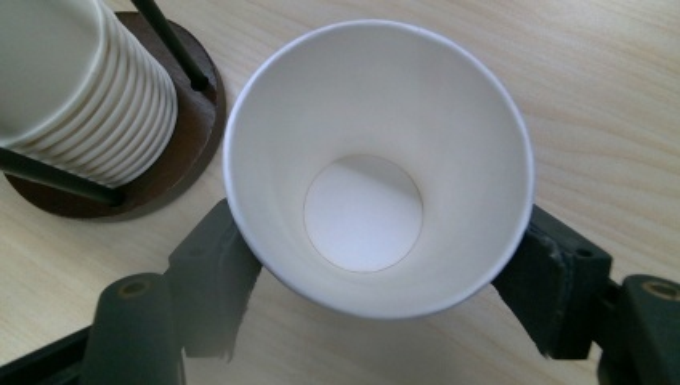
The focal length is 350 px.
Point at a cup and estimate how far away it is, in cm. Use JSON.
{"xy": [364, 121], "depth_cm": 10.4}
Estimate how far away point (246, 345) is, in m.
0.147
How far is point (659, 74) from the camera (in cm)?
16.8
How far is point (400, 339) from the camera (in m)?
0.145
